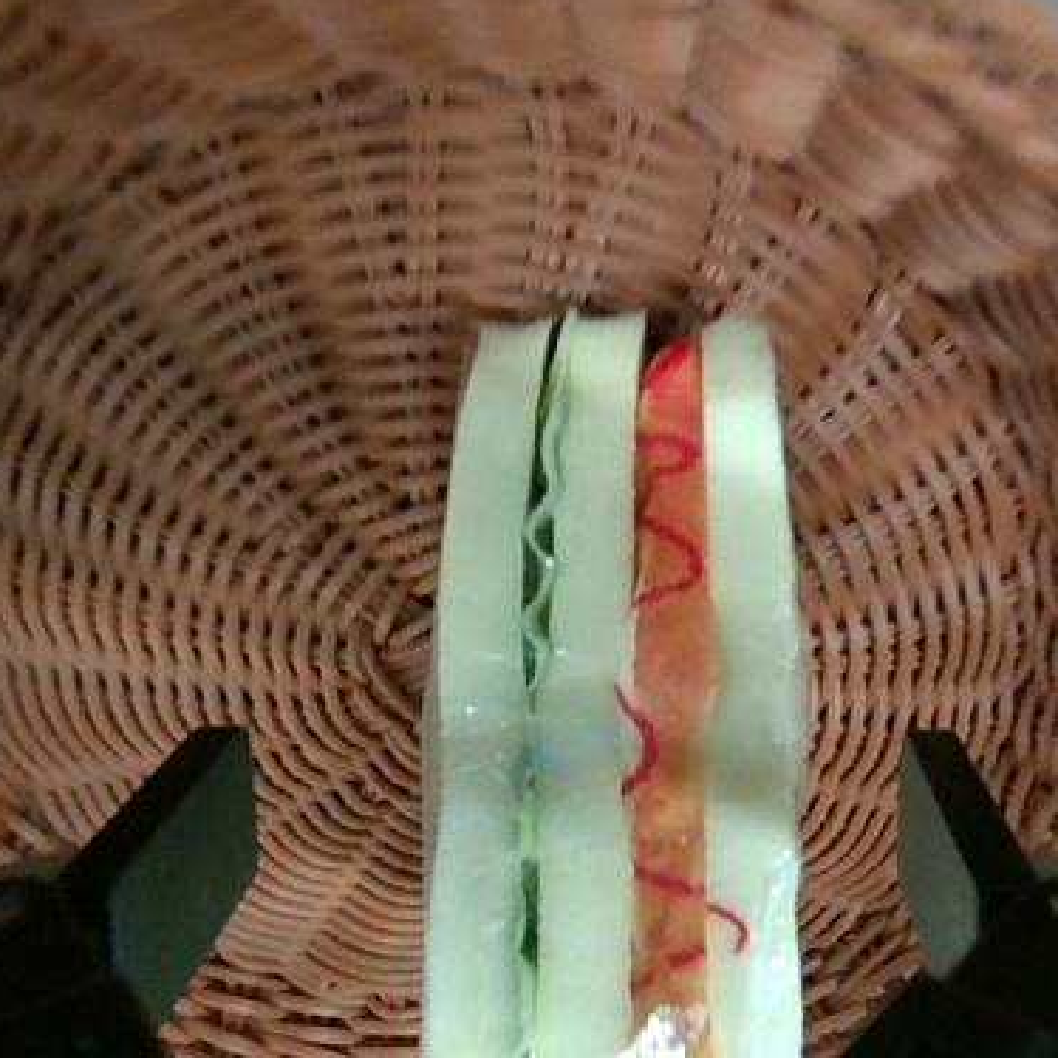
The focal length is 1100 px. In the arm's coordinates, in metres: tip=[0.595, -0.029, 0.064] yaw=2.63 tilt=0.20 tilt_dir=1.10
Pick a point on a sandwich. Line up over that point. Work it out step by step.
Sandwich: at (615, 609)
Where the gripper would land: (585, 745)
Gap right in the picture: about 0.005 m
Gap up in the picture: about 0.026 m
Picture right, in the arm's axes = (cos(yaw), sin(yaw)) = (cos(2.63), sin(2.63)) = (-0.872, 0.490)
Picture up, in the arm's axes = (-sin(yaw), cos(yaw)) = (-0.490, -0.872)
Move = gap right * picture right + gap up * picture up = 0.005 * (-0.872, 0.490) + 0.026 * (-0.490, -0.872) = (-0.017, -0.020) m
Target = tip + move = (0.595, -0.029) + (-0.017, -0.020) = (0.578, -0.049) m
Length of the move = sqrt((-0.017)^2 + (-0.020)^2) = 0.026 m
Lined up before moving (within 0.02 m)? 0.026 >= 0.02, so no
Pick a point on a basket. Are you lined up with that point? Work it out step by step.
Basket: at (151, 411)
Where the gripper would land: (585, 745)
Gap right in the picture: about -0.080 m
Gap up in the picture: about 0.036 m
Picture right, in the arm's axes = (cos(yaw), sin(yaw)) = (cos(2.63), sin(2.63)) = (-0.872, 0.490)
Picture up, in the arm's axes = (-sin(yaw), cos(yaw)) = (-0.490, -0.872)
Move = gap right * picture right + gap up * picture up = -0.080 * (-0.872, 0.490) + 0.036 * (-0.490, -0.872) = (0.052, -0.071) m
Target = tip + move = (0.595, -0.029) + (0.052, -0.071) = (0.647, -0.100) m
Length of the move = sqrt(0.052^2 + (-0.071)^2) = 0.088 m
Lined up (within 0.02 m)? 0.088 >= 0.02, so no
